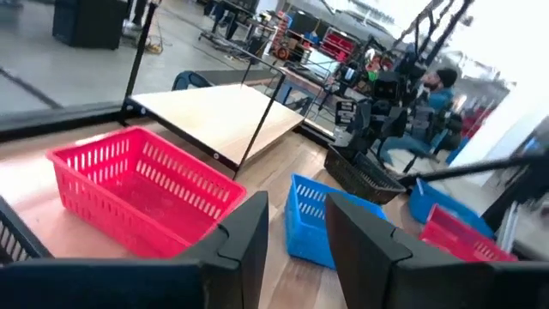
1. I wonder if point x=398, y=71 is further away from the camera than point x=527, y=112.
nope
2. Compute the depth of point x=44, y=191 in camera coordinates. [centimetres] Don't use digits.
twenty-seven centimetres
3. farther from camera: point x=65, y=56 than point x=359, y=27?
nope
